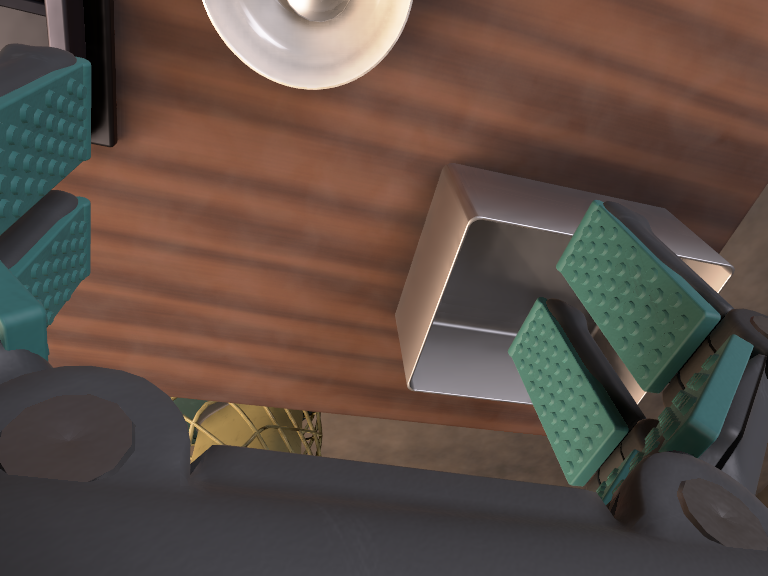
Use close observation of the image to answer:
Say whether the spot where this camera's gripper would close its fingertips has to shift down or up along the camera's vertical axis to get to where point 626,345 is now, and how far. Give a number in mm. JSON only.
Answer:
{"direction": "down", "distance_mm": 25}

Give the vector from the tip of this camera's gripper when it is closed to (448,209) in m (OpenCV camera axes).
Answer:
(0.069, -0.059, 0.352)

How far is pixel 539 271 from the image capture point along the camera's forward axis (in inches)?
23.76

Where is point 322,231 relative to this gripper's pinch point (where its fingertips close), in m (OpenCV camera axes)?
(-0.054, -0.046, 0.425)

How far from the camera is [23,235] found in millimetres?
99

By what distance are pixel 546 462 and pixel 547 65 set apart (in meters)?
1.819

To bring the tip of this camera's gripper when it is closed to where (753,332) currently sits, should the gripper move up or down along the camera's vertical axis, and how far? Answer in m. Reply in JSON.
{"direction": "down", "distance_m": 0.020}

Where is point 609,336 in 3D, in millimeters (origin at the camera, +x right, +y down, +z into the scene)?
(49, 10, 114)

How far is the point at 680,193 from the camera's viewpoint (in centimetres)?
56.5

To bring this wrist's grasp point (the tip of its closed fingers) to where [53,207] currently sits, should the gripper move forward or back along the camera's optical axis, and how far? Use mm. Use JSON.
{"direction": "back", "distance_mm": 20}

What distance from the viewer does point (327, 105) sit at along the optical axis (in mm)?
481

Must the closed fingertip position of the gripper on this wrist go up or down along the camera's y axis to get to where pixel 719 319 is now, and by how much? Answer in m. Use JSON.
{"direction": "down", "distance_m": 0.018}

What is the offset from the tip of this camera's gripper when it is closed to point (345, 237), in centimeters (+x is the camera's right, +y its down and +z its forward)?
(-3.1, -4.1, 43.2)

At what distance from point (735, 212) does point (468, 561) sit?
0.677 meters

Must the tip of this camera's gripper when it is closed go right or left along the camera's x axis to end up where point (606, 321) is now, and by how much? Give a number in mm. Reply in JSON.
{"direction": "right", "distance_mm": 59}

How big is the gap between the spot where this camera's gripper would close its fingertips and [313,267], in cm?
45.5

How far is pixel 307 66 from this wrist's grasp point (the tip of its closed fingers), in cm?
35.4

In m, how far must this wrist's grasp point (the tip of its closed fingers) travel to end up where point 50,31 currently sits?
0.388

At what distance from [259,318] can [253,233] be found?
11.2 cm

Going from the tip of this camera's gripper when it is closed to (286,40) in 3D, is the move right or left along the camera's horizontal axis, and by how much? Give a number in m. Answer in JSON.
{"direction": "left", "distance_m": 0.070}
